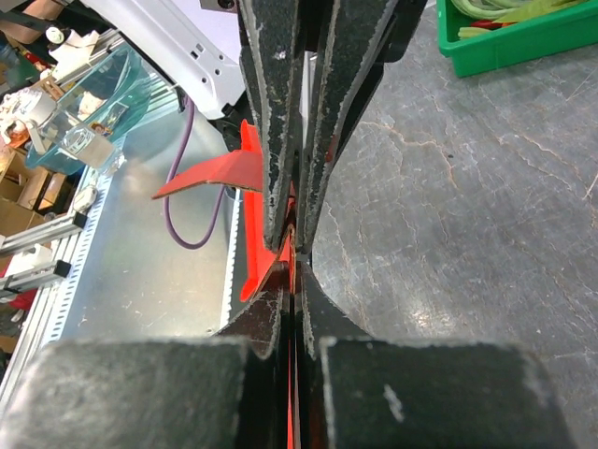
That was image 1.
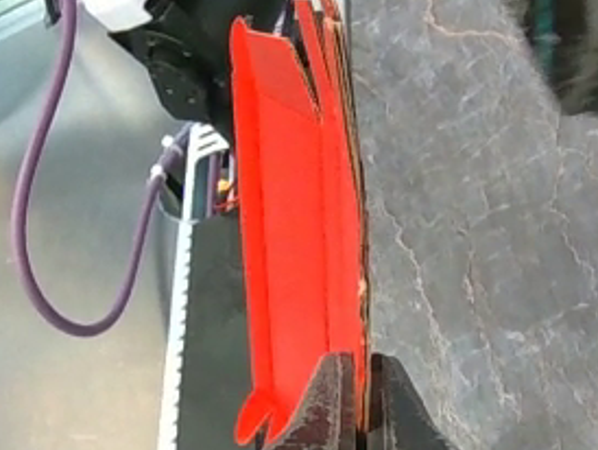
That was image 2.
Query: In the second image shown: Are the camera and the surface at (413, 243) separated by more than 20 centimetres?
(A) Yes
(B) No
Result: A
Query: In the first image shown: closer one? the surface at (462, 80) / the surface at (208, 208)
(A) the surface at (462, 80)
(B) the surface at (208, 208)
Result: A
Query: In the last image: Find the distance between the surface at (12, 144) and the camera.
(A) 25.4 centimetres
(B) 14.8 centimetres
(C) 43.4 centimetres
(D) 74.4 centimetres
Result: D
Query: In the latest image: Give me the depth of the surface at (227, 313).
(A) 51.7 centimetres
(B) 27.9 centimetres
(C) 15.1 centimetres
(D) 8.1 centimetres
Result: A
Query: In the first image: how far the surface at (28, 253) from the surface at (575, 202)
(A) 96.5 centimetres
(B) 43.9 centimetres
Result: A
